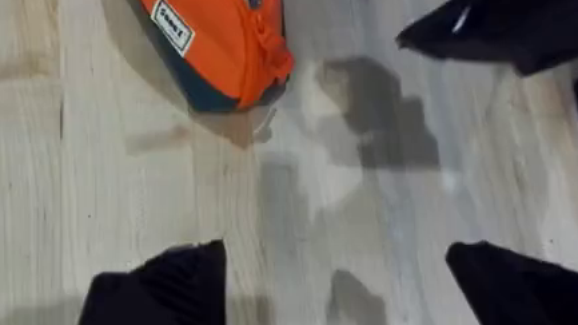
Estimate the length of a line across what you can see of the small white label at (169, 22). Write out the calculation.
Physical size: about 3.7 cm
Endpoints: (155, 6), (189, 45)
Size in pixels = sqrt((189 - 155)^2 + (45 - 6)^2) = 52 px
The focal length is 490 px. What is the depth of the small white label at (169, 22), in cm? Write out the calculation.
Distance = focal length * physical size / size in pixels = 490 * 3.7 / 52 = 34.9 cm
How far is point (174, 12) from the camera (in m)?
0.321
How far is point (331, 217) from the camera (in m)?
0.350
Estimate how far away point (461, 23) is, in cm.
22.9
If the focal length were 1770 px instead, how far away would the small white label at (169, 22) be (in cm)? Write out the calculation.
Distance = focal length * physical size / size in pixels = 1770 * 3.7 / 52 = 125.9 cm
